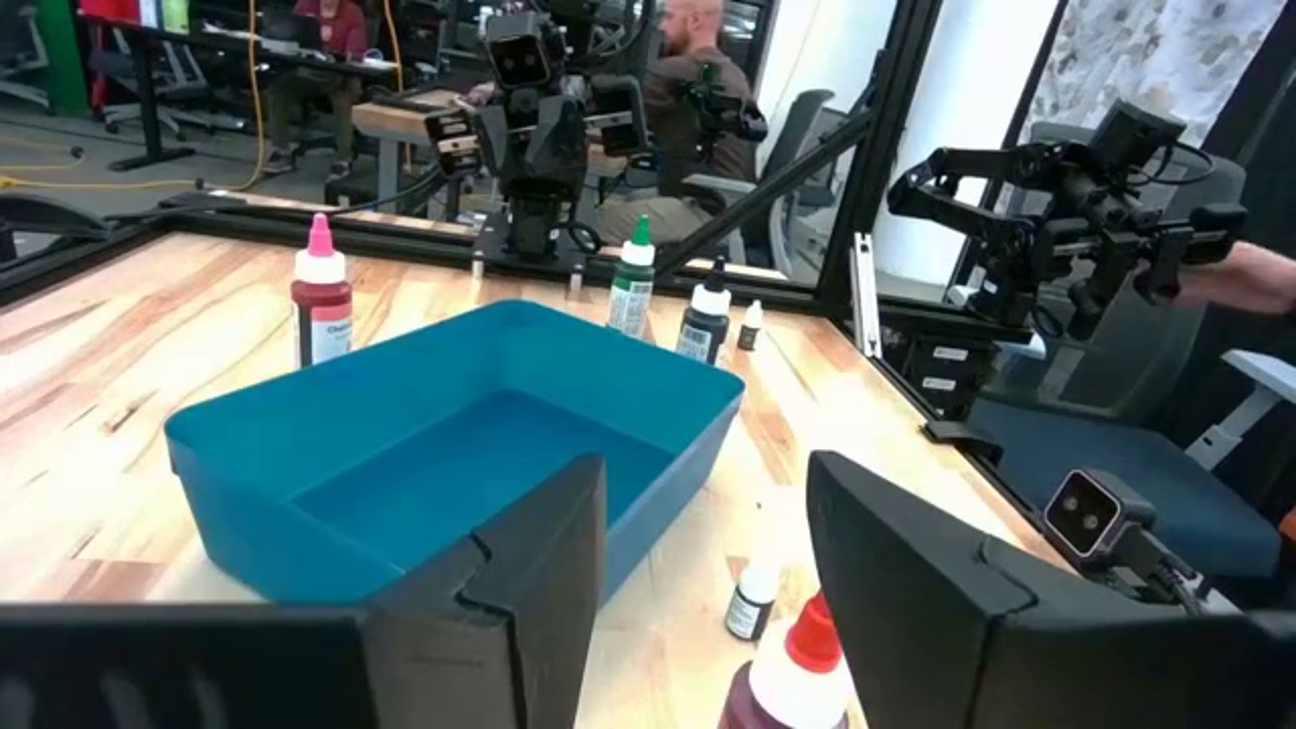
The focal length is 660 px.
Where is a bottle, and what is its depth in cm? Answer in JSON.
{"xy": [320, 290], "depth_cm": 37.5}
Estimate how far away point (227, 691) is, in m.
0.035
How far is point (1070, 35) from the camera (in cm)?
260.0
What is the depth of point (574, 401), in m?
0.472
